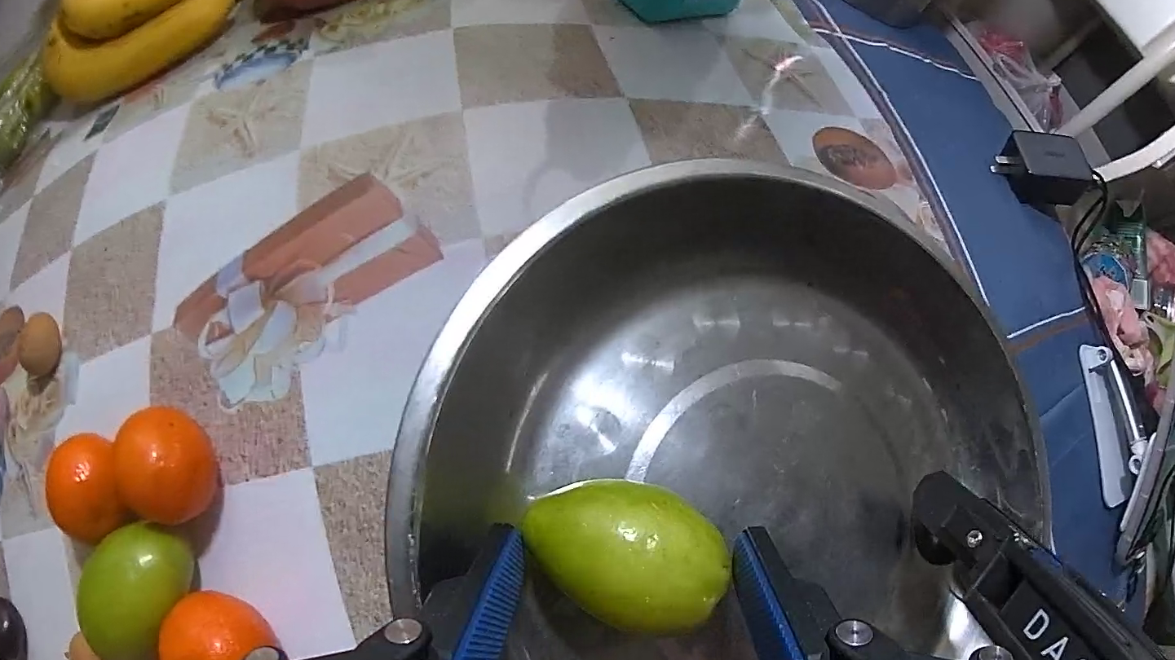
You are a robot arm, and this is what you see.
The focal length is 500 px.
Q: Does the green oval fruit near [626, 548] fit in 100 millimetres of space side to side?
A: yes
